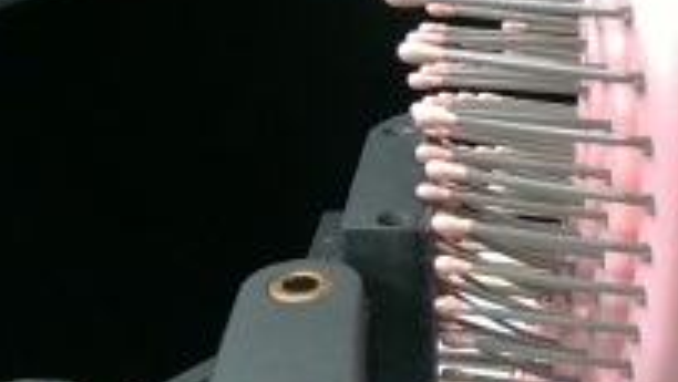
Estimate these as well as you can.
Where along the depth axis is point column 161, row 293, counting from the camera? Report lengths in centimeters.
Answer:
127.2 cm.
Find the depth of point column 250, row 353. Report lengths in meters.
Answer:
0.069 m from the camera.
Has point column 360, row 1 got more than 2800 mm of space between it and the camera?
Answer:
no
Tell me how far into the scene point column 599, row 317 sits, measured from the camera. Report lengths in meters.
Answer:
That's 0.078 m.
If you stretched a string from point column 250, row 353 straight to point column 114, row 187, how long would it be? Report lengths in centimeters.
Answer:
approx 118.3 cm
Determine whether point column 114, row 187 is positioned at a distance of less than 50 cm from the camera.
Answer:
no
